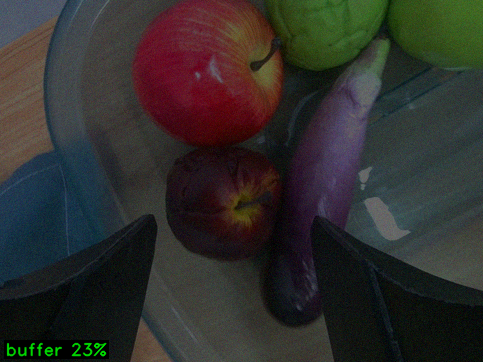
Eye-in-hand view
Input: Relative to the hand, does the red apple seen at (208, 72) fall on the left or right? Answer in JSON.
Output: {"result": "left"}
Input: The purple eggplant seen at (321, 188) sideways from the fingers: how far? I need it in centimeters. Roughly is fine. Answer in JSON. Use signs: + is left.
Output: {"left_cm": -5}
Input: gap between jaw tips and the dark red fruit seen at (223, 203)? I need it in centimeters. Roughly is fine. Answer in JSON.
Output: {"result_cm": 1}
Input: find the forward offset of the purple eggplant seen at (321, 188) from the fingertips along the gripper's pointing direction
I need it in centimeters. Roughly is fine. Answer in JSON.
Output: {"result_cm": 3}
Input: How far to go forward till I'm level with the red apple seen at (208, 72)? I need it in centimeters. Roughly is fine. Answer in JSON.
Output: {"result_cm": 5}
